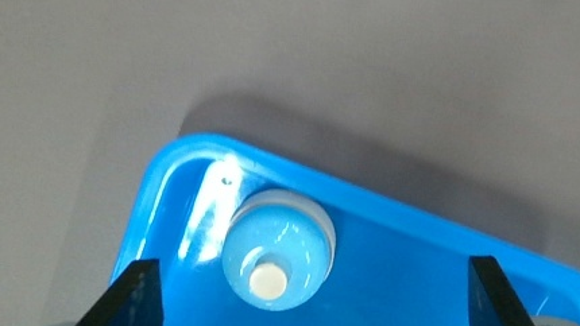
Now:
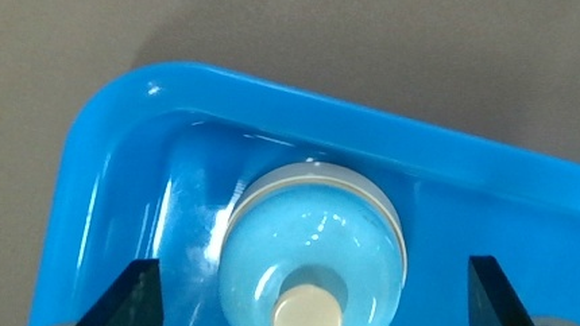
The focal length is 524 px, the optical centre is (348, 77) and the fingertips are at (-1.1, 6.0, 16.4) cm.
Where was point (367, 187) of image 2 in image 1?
[317, 211]
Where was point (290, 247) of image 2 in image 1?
[264, 240]
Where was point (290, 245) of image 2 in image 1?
[265, 240]
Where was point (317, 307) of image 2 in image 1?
[273, 276]
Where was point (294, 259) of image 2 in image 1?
[265, 248]
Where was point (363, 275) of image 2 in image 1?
[303, 261]
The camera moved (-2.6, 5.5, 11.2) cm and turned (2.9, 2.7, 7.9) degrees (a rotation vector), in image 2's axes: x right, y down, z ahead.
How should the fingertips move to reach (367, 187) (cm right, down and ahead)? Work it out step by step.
Same point in image 1: (317, 211)
Lens distortion: small
Corrected for the turn = (317, 211) rotated by (-2.9, -2.7, -7.9) degrees = (313, 245)
Disparity in y = 245 − 187 = 58 px
Pixels from centre = 245 − 77 = 168 px
Depth = (focal length × move down − pixels from centre × move ahead) / disparity = (524 × 5.5 − 168 × 11.2) / 58 = (2882 − 1881.6) / 58 = 1000.4 / 58 = 17.2 cm
Right of the camera = (x − centre x) × depth / focal length = (367 − 348) × 17.2 / 524 = 0.6 cm
Down from the camera = (y − centre y) × depth / focal length = (187 − 77) × 17.2 / 524 = 3.6 cm
From the fingertips = (right, down, depth) − fingertips = (0.6, 3.6, 17.2) − (-1.1, 6.0, 16.4) = (1.7, -2.4, 0.8) cm
Would the fingertips close on that exact spot? no
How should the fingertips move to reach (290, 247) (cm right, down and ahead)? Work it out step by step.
Same point in image 1: (264, 240)
Lens distortion: small
Corrected for the turn = (264, 240) rotated by (-2.9, -2.7, -7.9) degrees = (263, 283)
Disparity in y = 283 − 247 = 36 px
Pixels from centre = 283 − 77 = 206 px
Depth = (focal length × move down − pixels from centre × move ahead) / disparity = (524 × 5.5 − 206 × 11.2) / 36 = (2882 − 2307.2) / 36 = 574.8 / 36 = 16.0 cm
Right of the camera = (x − centre x) × depth / focal length = (290 − 348) × 16.0 / 524 = -1.8 cm
Down from the camera = (y − centre y) × depth / focal length = (247 − 77) × 16.0 / 524 = 5.2 cm
From the fingertips = (right, down, depth) − fingertips = (-1.8, 5.2, 16.0) − (-1.1, 6.0, 16.4) = (-0.7, -0.8, -0.4) cm
Would the fingertips close on that exact spot? yes
